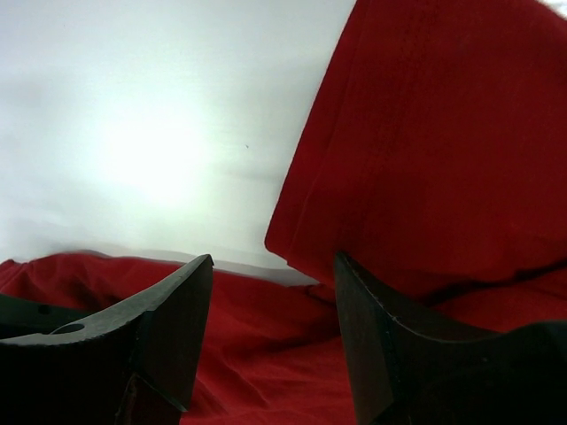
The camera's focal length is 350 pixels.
Query: Find how much deeper point x=23, y=173 is than point x=236, y=263 in this image. I need it in inches. No need to be exact.
Result: 3 inches.
Query: How far away from the viewer does point x=152, y=382 sit, in inches? No need to be exact.
Result: 3 inches.
Query: Which sits closer to the camera, point x=42, y=285 or point x=218, y=61, in this frame?
Result: Point x=218, y=61.
Query: How far off is point x=236, y=263 from point x=203, y=151, in inches? No need to be exact.
Result: 3 inches.
Query: Distance of point x=203, y=151 from the lens, in inches? No need to be exact.
Result: 8 inches.
Query: What distance separates point x=230, y=260 from the camera, in inches? No need to be exact.
Result: 8 inches.
Query: Point x=42, y=285 is how far from point x=23, y=173, in inches? No need to be exact.
Result: 4 inches.
Query: What is the direct line distance between point x=230, y=260 and point x=152, y=382, in inches? No need to be exact.
Result: 5 inches.
